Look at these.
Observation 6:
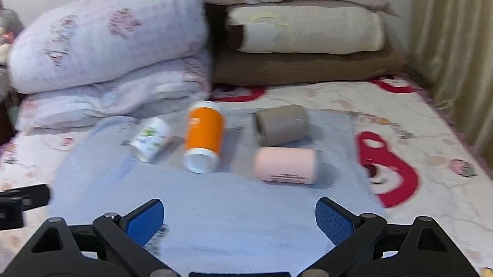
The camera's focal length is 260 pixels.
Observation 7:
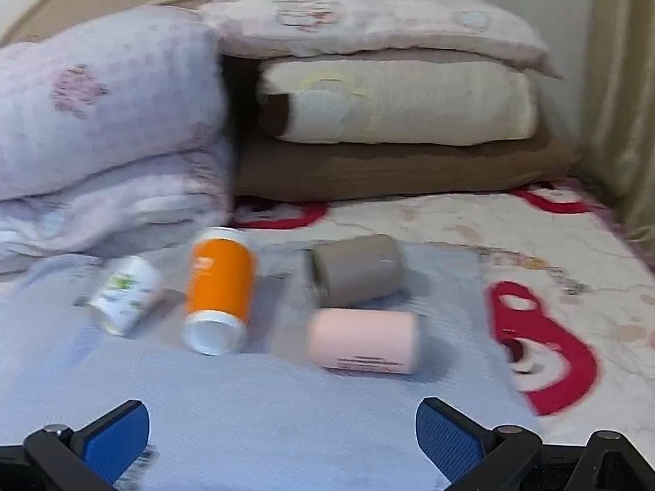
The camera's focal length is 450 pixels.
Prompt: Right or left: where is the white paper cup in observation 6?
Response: Left.

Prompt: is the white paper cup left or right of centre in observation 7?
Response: Left.

